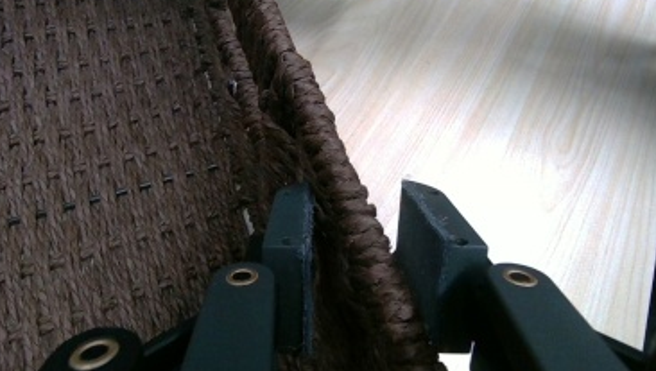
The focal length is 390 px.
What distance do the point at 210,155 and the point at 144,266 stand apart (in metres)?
0.067

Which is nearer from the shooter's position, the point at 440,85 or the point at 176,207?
the point at 176,207

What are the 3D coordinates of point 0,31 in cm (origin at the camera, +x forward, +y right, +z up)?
(23.3, -19.9, 9.4)

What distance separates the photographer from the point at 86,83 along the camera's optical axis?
224 millimetres

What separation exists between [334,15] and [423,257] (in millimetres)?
260

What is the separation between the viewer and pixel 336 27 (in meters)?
0.292

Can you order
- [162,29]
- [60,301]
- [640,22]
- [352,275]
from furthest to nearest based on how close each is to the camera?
[640,22] > [162,29] > [60,301] > [352,275]

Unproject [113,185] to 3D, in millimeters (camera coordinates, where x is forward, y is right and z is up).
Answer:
(199, -111, 0)

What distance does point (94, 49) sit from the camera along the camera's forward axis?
236mm

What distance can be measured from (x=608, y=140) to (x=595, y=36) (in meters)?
0.113

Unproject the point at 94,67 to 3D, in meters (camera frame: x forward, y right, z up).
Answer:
(0.230, -0.140, 0.071)

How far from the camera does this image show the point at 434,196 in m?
0.094

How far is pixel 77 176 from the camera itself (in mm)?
199

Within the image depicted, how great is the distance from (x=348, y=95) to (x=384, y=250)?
0.187 meters

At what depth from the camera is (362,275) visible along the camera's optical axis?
0.088 meters

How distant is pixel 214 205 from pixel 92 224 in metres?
0.059

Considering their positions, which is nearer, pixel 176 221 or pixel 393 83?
pixel 176 221

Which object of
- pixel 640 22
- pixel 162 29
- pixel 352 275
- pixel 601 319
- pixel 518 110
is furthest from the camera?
pixel 640 22

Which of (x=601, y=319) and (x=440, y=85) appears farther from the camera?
(x=440, y=85)

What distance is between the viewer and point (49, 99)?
0.712ft

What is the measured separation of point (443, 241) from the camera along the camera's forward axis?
0.076 metres

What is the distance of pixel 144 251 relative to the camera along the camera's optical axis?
0.613 feet

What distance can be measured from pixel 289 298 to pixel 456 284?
0.108 feet
